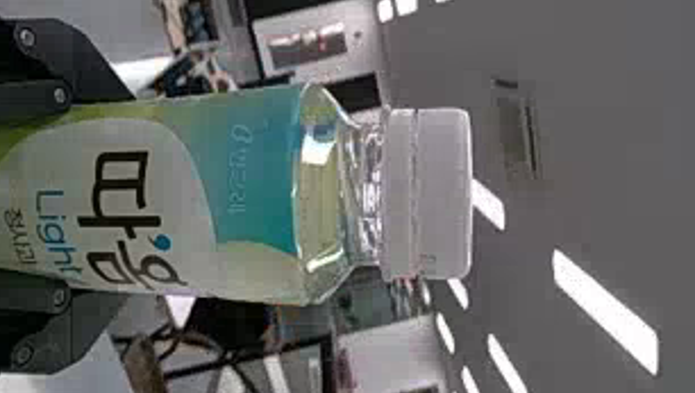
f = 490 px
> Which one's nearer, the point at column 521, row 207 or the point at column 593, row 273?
point at column 593, row 273
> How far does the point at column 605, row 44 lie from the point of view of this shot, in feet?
9.2
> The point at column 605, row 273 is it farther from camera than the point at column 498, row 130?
No.
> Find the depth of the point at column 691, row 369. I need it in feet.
8.9
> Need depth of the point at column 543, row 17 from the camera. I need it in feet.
11.1
